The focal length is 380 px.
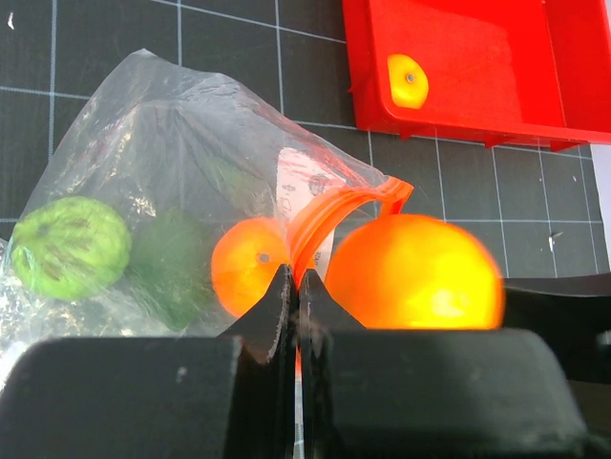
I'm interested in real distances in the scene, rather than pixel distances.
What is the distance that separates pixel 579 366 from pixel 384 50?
1.025 ft

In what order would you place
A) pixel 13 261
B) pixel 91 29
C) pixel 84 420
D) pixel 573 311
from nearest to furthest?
pixel 84 420, pixel 573 311, pixel 13 261, pixel 91 29

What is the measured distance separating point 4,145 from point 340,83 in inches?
12.93

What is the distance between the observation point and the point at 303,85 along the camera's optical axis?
413mm

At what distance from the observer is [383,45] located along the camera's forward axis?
367 millimetres

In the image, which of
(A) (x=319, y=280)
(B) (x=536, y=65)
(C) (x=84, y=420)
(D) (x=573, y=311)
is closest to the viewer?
(C) (x=84, y=420)

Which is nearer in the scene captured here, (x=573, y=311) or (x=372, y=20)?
(x=573, y=311)

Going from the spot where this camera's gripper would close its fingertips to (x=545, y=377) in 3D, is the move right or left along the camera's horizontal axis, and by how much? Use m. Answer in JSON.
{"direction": "right", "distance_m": 0.024}

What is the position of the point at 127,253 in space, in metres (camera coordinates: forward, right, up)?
(0.307, -0.147, -0.018)

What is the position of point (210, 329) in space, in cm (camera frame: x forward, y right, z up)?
(31.3, -8.0, -8.2)

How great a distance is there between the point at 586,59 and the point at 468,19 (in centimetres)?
20.1

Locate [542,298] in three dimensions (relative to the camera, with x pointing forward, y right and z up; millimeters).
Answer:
(182, 116, -33)

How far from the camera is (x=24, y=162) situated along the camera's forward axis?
296 millimetres

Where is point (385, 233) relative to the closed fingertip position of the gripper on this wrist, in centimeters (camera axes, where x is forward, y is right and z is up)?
(0.7, 3.6, 1.7)

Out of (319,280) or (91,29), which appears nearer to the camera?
(319,280)

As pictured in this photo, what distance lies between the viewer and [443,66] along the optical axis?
19.86 inches

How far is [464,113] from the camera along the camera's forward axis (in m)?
0.508

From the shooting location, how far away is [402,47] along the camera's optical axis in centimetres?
47.8

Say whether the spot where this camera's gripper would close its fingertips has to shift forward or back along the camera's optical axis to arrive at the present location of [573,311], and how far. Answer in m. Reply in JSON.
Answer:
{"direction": "forward", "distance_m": 0.027}

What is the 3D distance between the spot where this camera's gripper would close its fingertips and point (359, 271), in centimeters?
2.5

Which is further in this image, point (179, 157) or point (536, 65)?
point (536, 65)

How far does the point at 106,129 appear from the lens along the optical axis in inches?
12.64

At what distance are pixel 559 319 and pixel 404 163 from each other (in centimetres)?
30.2

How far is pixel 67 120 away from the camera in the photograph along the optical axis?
0.313 meters

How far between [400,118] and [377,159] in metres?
0.082

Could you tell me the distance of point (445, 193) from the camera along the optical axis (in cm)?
47.7

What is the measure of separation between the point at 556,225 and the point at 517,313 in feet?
1.513
